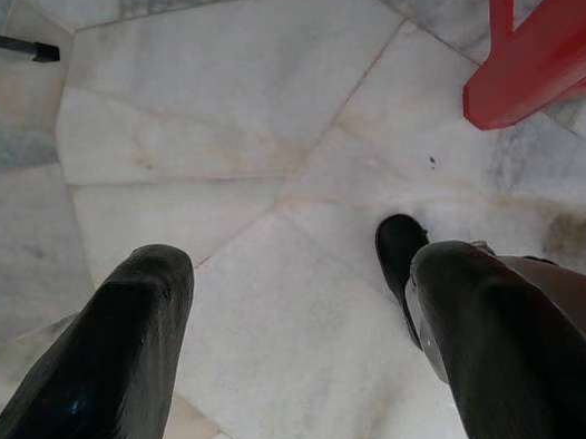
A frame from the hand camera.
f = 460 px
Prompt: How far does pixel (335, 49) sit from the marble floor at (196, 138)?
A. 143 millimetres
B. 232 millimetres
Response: B

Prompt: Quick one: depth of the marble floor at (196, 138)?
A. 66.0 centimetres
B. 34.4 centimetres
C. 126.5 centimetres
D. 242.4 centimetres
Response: A

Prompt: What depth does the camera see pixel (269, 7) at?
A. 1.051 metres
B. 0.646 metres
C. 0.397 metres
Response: B

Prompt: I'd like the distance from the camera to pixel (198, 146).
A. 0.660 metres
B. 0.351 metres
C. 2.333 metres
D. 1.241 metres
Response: A

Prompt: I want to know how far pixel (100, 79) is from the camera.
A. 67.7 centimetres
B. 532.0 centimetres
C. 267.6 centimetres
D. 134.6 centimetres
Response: A

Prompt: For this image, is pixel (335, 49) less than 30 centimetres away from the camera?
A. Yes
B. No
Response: B

